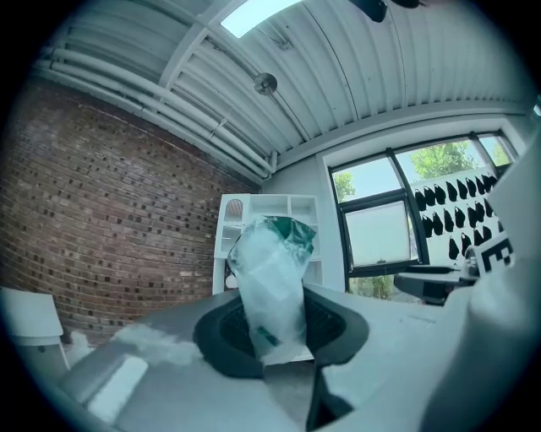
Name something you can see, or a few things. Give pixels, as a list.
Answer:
- pack [272, 283]

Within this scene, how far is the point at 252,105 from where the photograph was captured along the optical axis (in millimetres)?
1177

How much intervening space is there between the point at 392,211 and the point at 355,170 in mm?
752

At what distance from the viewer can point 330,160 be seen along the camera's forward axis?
5.347 feet

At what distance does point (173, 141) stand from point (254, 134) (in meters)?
1.02

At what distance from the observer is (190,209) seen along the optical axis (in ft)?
3.86

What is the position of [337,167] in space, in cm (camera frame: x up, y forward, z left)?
(76.9, 170.2, -94.5)

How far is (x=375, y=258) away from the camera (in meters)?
1.29

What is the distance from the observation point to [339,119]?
1.26m

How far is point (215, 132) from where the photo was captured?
1.20 meters

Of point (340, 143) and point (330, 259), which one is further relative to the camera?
point (340, 143)

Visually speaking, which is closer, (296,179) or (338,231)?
(338,231)

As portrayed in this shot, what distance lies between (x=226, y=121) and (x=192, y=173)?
80.6 centimetres

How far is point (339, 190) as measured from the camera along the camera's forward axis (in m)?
1.68

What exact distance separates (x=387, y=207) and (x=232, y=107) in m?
2.22

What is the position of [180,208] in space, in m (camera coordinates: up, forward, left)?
(0.102, 1.090, 0.916)

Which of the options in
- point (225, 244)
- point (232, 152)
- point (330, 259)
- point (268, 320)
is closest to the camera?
point (268, 320)

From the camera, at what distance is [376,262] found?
4.179 ft
